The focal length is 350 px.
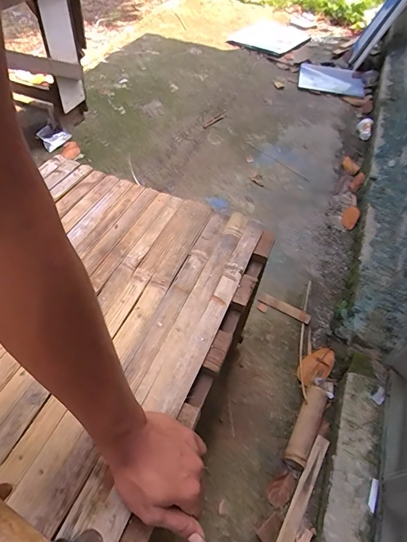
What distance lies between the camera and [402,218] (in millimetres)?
1066

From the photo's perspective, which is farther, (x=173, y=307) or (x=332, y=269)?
(x=332, y=269)

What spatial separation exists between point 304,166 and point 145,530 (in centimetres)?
143.0

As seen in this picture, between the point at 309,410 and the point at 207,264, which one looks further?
the point at 309,410

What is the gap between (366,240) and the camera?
1.08 metres

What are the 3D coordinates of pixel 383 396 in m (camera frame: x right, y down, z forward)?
(0.415, 0.288, 0.803)

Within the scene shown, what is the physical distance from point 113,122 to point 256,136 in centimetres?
66.3

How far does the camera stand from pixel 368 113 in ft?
5.97

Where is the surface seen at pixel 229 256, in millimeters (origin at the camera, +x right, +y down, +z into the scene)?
(42, -24, 557)

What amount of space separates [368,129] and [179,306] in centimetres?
162.6

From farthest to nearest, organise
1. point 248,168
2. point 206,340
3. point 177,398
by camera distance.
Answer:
1. point 248,168
2. point 206,340
3. point 177,398

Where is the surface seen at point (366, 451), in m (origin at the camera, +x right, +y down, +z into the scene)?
(0.343, 0.381, 0.737)

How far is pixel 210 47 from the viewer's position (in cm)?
224.4

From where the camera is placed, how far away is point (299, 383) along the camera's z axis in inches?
35.00

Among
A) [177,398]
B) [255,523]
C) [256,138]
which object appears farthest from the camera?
[256,138]

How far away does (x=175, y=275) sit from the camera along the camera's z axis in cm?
52.8

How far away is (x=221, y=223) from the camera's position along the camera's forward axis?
60.4 cm

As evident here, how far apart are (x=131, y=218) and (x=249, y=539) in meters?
0.66

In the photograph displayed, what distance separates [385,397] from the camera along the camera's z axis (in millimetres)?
798

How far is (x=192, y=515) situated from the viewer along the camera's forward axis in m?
0.35

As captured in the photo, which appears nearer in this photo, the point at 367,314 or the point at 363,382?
the point at 363,382

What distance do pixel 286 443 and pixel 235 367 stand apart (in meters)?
0.21

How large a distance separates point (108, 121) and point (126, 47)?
896mm
